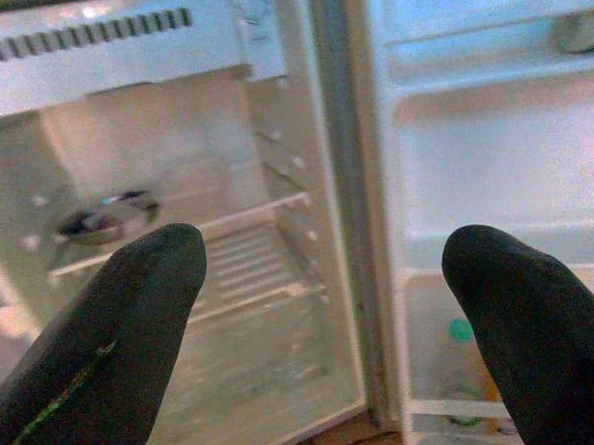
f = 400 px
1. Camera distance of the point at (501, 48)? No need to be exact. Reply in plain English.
The distance between the lens and the point at (501, 48) is 13 inches.
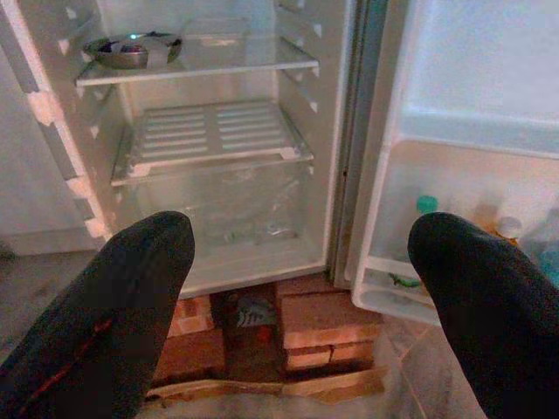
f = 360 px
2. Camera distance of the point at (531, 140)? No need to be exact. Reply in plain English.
The distance between the lens and the point at (531, 140) is 15 inches.
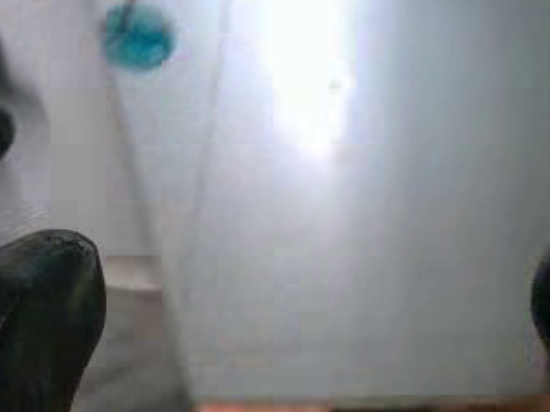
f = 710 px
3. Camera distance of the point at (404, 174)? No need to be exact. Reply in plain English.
The distance between the lens and the point at (404, 174) is 28 inches.
